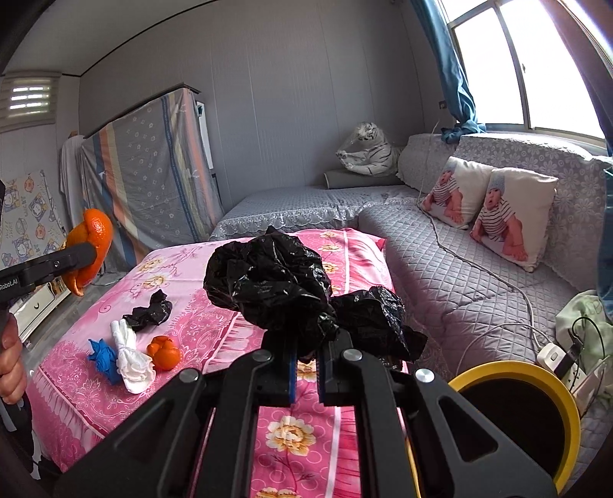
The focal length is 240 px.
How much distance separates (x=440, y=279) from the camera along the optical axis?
604 mm

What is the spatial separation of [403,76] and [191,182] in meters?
2.390

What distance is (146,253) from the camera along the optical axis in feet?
6.563

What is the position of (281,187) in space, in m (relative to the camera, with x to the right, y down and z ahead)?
(-0.256, -0.635, 2.354)

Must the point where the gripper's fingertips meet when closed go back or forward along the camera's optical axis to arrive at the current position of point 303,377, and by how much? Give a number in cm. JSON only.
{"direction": "forward", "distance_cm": 11.5}

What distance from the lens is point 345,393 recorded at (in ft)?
0.215

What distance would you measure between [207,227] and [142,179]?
32.51 inches

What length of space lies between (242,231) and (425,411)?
150.3 centimetres

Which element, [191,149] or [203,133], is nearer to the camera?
[191,149]

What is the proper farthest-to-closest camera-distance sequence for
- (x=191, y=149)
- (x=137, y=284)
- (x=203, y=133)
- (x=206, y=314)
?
(x=203, y=133) > (x=191, y=149) > (x=137, y=284) > (x=206, y=314)

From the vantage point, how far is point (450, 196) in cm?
101.4

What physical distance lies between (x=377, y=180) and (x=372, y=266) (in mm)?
1704

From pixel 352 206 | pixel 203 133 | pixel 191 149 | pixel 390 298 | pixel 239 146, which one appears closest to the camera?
pixel 390 298

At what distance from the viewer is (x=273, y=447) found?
0.163 m

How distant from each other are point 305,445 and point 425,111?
9.005 ft

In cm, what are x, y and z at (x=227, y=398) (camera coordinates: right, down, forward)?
(-2.3, 4.4, 5.7)

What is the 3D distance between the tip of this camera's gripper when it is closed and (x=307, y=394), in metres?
0.152

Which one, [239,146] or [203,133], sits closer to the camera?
[203,133]

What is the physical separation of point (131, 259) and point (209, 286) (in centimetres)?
263.9

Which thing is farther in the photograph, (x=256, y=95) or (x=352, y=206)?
(x=256, y=95)

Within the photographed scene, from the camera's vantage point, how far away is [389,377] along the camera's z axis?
0.066 meters

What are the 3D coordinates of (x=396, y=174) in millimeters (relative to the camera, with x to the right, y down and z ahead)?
(849, -705, 2024)

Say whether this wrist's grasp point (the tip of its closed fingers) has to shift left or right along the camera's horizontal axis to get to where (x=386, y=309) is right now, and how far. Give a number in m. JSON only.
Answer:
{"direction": "right", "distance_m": 0.039}

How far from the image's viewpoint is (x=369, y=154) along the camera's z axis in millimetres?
1992

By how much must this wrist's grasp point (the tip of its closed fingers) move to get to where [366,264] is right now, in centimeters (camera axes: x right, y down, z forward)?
(13.2, -0.1, 38.4)

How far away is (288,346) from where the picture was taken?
0.278ft

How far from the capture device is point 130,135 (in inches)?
61.38
